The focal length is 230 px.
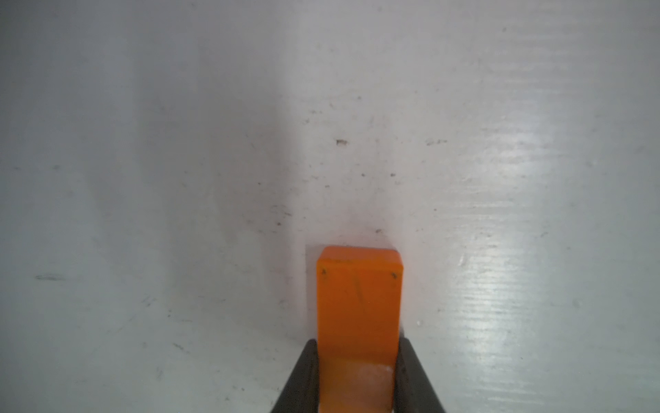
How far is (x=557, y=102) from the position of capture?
0.213 ft

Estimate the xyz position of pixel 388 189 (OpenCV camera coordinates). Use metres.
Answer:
(0.017, -0.007, 0.075)

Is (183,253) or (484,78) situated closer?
(484,78)

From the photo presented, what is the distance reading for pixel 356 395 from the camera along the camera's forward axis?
7.8 centimetres

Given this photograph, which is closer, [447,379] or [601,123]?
[601,123]

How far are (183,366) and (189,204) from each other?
6.9cm

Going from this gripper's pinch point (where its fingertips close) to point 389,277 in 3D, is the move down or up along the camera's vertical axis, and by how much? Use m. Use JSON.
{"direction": "up", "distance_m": 0.032}

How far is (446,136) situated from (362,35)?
0.122ft

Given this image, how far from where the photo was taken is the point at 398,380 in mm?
74

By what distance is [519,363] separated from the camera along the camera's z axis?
0.084 meters

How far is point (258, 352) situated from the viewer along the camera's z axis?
95 millimetres

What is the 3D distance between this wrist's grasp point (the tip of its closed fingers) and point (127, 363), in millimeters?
102

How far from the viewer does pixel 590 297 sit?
76 millimetres

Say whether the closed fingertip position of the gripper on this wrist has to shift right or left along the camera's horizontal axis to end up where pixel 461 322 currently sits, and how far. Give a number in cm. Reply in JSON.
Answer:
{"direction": "right", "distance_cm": 3.9}

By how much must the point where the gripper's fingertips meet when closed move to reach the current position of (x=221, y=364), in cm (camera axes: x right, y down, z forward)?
(-5.5, 1.0, 0.4)

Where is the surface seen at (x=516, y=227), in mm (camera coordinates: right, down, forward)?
(57, 5, 73)

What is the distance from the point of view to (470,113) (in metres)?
0.068

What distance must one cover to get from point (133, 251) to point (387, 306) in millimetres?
99

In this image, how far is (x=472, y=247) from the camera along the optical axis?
7.6 centimetres

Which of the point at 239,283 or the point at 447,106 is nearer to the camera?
the point at 447,106

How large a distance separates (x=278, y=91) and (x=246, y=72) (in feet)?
0.037

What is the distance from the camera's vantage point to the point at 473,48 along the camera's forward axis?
64 mm

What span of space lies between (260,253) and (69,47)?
0.291ft

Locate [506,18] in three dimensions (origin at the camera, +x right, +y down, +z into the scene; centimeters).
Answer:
(4.5, -4.9, 6.2)
